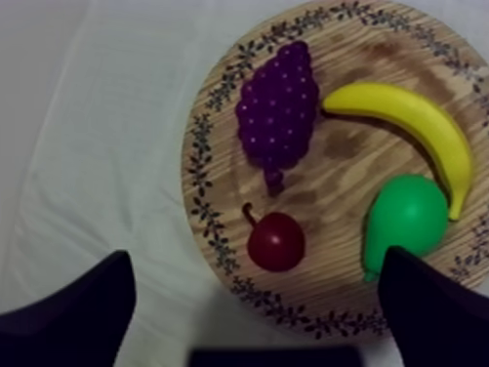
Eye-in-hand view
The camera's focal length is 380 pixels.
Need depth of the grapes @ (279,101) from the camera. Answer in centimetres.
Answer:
30.8 cm
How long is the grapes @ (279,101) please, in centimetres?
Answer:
12.7 cm
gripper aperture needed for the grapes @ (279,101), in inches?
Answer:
2.7 in
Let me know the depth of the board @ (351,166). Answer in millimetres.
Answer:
336 mm
